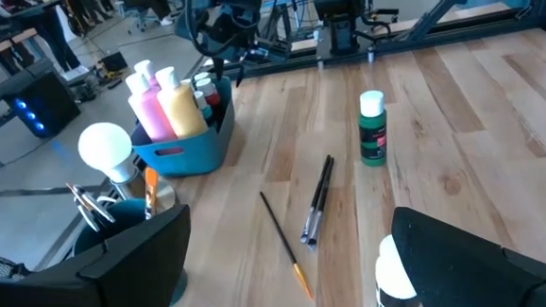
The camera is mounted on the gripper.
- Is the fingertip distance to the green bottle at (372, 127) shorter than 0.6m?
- yes
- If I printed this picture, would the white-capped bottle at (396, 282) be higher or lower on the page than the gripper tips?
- The white-capped bottle at (396, 282) is lower in the picture.
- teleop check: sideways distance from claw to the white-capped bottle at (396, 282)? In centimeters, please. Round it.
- Probably 8cm right.
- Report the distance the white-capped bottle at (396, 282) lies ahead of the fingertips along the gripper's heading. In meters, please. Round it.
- Roughly 0.08m.
